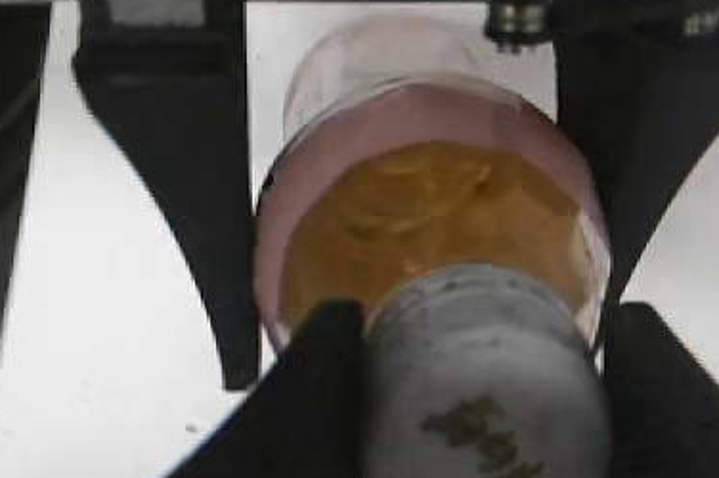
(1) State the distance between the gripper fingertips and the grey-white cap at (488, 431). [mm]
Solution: ~17mm
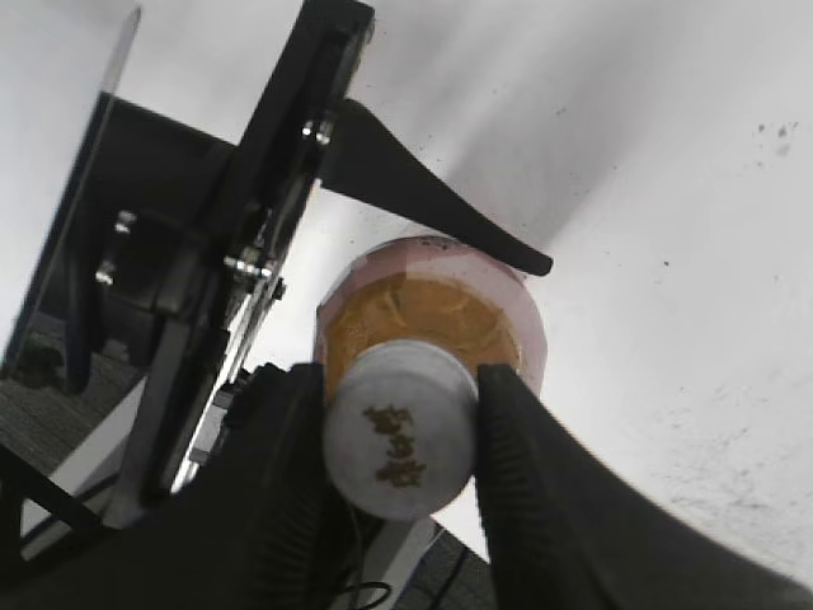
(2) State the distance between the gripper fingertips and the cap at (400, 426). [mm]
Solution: ~11mm
